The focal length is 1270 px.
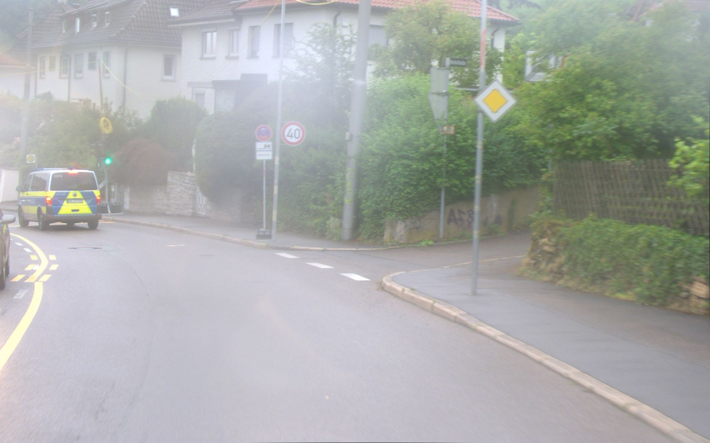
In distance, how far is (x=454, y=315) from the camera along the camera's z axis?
15.2 m

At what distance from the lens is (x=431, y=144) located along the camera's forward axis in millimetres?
29243

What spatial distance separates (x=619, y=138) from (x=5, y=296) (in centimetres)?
908

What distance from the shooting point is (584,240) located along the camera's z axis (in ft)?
61.7

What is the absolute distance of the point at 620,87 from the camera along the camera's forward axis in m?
19.7

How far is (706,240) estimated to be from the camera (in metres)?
14.9

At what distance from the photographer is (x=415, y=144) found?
96.4ft

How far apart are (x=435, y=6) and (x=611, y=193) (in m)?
27.1

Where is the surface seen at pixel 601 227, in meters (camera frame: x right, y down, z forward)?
(3.58, 0.16, 18.24)

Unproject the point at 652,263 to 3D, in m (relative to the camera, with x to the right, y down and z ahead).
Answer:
(3.85, 0.59, 16.24)

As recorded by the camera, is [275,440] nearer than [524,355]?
Yes

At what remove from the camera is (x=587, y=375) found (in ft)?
34.0

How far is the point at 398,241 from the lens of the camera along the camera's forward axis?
2935 cm

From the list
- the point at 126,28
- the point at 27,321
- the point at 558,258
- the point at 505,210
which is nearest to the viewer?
the point at 27,321

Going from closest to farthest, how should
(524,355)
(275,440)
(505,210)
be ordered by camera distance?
(275,440)
(524,355)
(505,210)

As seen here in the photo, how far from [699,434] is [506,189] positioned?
2247 centimetres

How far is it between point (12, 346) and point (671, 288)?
796 centimetres

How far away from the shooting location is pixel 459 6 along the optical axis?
45513mm

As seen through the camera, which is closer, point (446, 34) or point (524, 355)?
point (524, 355)

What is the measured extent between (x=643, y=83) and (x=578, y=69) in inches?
115

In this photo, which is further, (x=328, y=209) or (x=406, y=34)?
(x=406, y=34)

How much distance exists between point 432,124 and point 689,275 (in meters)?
15.2

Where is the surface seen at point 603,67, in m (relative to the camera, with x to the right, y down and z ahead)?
(4.08, -2.43, 20.65)
